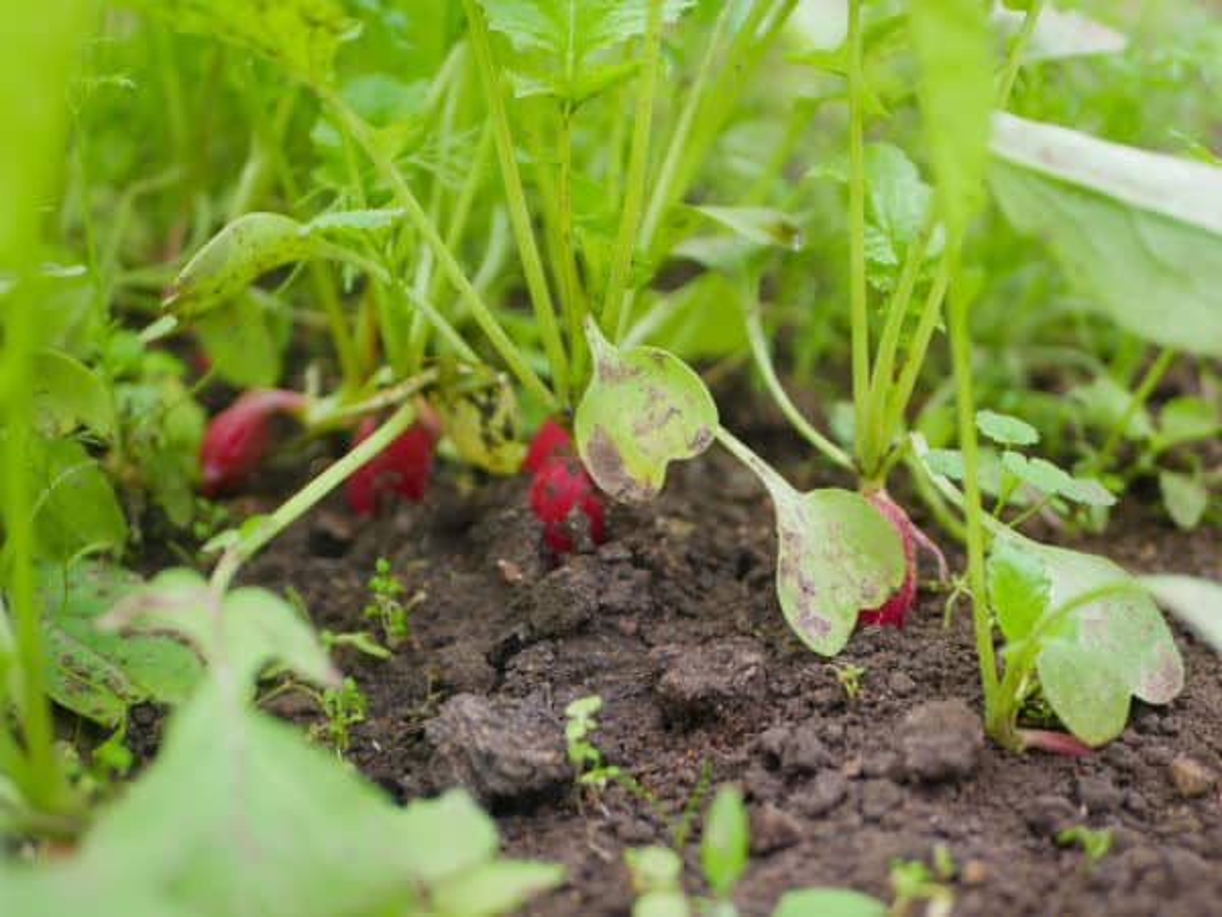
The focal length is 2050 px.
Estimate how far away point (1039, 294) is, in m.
0.532
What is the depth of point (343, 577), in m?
0.424
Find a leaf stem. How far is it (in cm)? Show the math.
Pixel: (440, 253)
Edges: (326, 90), (550, 408)
Size in the image = sqrt((550 - 326)^2 + (408 - 90)^2) = 389 px
Actual size: about 7.3 cm
Distance from the camera = focal length * actual size / size in the image = 2050 * 7.3 / 389 = 38.5 cm
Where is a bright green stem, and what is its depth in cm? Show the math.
Pixel: (972, 488)
Edges: (952, 239), (1001, 740)
Size in the image = sqrt((1001 - 952)^2 + (740 - 239)^2) = 503 px
Actual size: about 8.1 cm
Distance from the camera = focal length * actual size / size in the image = 2050 * 8.1 / 503 = 33.0 cm
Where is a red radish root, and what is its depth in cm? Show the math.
Pixel: (241, 437)
Edges: (202, 490), (282, 390)
Size in the image = sqrt((282 - 202)^2 + (490 - 390)^2) = 128 px
Actual size: about 2.8 cm
Distance from the camera = focal length * actual size / size in the image = 2050 * 2.8 / 128 = 44.8 cm
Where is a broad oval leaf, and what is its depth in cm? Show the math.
Pixel: (640, 416)
Edges: (638, 500), (642, 347)
Size in the image = sqrt((642 - 638)^2 + (500 - 347)^2) = 153 px
Actual size: about 2.8 cm
Distance from the camera = focal length * actual size / size in the image = 2050 * 2.8 / 153 = 37.5 cm
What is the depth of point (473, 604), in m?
0.405
